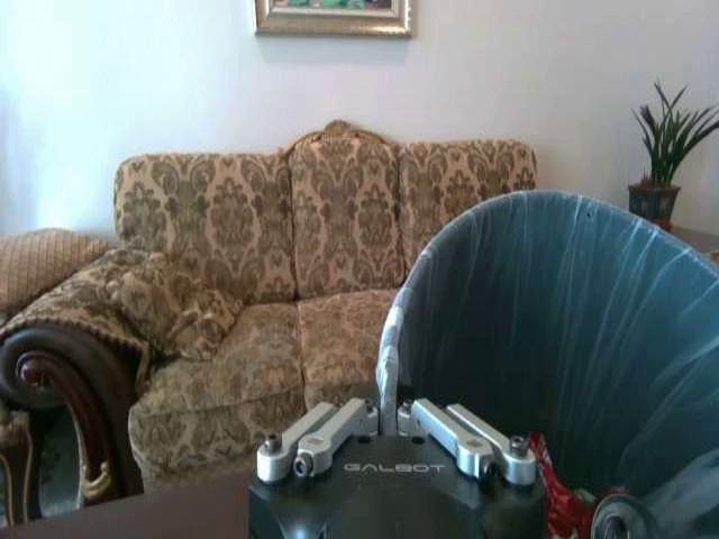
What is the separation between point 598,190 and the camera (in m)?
2.361

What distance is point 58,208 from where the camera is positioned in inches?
70.02

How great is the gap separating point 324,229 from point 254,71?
713mm

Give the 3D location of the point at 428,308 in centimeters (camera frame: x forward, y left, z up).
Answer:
(25.1, -4.4, -1.9)

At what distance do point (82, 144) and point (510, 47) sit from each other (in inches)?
89.82

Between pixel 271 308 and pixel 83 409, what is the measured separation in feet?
2.410

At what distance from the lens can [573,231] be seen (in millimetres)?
264

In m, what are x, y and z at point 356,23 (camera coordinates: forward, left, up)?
(1.882, 0.037, 0.963)

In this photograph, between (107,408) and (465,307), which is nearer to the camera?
(465,307)

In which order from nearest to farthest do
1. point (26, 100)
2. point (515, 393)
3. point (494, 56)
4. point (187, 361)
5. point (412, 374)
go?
point (412, 374) < point (515, 393) < point (187, 361) < point (26, 100) < point (494, 56)

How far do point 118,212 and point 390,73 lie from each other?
1413mm

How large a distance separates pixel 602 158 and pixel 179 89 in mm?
2528

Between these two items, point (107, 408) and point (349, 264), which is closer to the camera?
point (107, 408)

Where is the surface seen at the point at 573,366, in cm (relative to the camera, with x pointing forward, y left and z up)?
(28.2, -16.2, -5.5)

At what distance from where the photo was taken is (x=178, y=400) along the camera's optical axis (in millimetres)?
1133

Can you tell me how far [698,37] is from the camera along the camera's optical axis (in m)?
2.365

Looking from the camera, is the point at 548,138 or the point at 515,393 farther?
the point at 548,138

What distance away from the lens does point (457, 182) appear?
1841 mm

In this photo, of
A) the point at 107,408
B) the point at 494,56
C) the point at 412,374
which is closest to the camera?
the point at 412,374

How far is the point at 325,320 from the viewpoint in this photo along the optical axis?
1.523 m

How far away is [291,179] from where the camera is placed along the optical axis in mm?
1735

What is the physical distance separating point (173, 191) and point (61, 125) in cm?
65.8

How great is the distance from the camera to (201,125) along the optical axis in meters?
1.839
